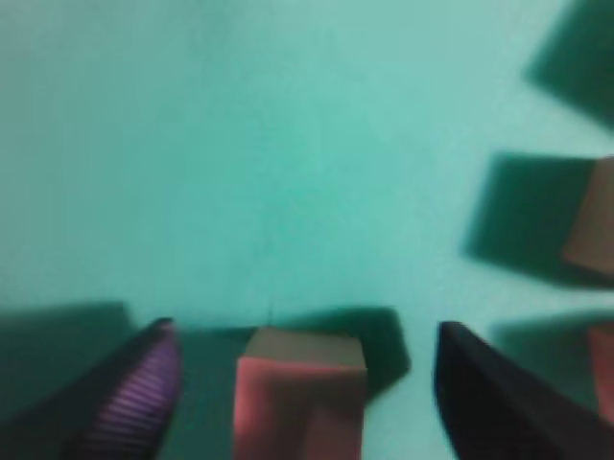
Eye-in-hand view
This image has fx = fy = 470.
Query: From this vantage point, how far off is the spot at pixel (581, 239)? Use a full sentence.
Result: The distance from the camera to the spot at pixel (581, 239) comes out to 125 mm.
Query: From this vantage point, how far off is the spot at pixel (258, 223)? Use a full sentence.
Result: The distance from the camera to the spot at pixel (258, 223) comes out to 137 mm.
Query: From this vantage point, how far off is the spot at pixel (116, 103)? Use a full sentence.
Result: The distance from the camera to the spot at pixel (116, 103) comes out to 139 mm.
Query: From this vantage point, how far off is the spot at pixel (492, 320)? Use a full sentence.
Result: The distance from the camera to the spot at pixel (492, 320) comes out to 134 mm.
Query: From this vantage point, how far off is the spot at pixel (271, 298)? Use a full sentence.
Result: The distance from the camera to the spot at pixel (271, 298) comes out to 138 mm.
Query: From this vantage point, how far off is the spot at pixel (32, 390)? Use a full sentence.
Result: The distance from the camera to the spot at pixel (32, 390) comes out to 143 mm.
